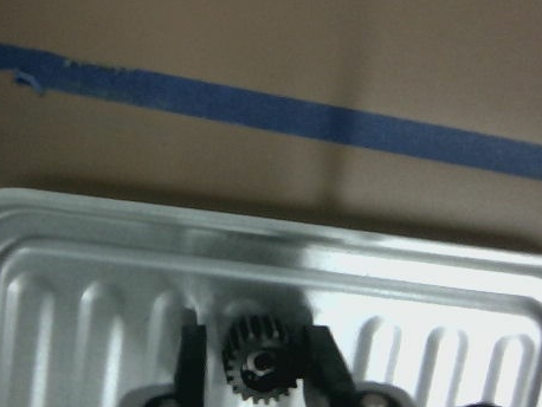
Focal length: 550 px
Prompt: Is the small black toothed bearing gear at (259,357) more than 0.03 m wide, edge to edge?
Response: no

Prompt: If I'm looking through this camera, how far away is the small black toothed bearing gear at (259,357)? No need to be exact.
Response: approx. 15 cm

